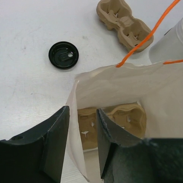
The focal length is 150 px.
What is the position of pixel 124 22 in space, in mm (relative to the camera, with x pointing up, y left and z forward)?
(222, -105, 487)

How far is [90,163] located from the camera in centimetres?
39.9

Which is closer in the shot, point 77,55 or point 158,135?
point 158,135

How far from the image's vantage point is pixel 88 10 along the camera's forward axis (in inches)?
21.40

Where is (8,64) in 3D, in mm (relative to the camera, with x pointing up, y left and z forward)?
(78, 239, 425)

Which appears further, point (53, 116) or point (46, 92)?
point (46, 92)

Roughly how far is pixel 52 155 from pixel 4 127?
360mm

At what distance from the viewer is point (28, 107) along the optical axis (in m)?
0.40

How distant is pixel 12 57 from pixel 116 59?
0.33 meters

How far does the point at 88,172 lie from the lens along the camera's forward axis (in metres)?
0.39

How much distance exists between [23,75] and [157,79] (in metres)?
0.35

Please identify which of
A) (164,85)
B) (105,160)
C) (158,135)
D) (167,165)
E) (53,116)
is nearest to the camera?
(167,165)

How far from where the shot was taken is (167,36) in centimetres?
46.4

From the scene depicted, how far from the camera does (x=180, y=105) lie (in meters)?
0.29

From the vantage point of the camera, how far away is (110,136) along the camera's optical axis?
7.8 cm

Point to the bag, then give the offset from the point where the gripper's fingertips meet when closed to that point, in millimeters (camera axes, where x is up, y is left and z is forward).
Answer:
(149,87), offset (27, -134, 178)

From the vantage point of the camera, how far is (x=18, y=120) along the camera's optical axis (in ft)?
1.28

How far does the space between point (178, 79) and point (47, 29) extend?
410 mm
